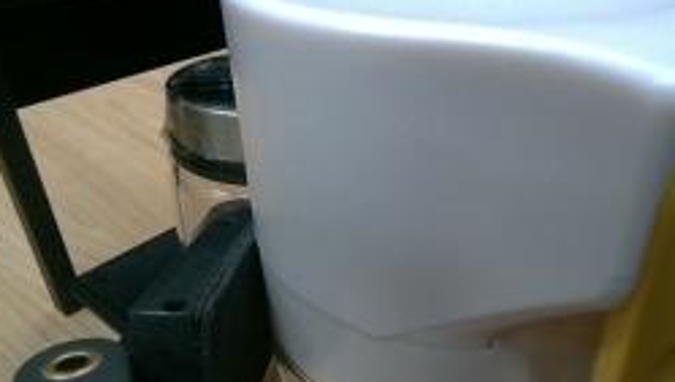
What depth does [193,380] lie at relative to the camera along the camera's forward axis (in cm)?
6.9

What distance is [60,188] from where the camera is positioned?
0.332 metres

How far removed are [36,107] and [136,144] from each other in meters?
0.106

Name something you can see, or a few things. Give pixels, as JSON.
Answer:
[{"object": "white-lidded jar", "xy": [481, 150]}]

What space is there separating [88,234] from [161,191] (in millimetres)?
46

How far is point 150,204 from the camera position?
1.032 feet

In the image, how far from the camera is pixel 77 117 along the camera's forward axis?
0.415 meters

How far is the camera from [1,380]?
21.6cm

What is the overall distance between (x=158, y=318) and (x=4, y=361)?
189mm

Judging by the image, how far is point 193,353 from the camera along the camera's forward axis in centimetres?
6.8

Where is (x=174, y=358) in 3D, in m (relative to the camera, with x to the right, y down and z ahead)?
(-0.018, 0.019, 0.069)

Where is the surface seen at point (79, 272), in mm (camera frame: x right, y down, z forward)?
(-111, 36, 269)

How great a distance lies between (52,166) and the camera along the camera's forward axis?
1.160 feet

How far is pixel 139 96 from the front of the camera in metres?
0.450
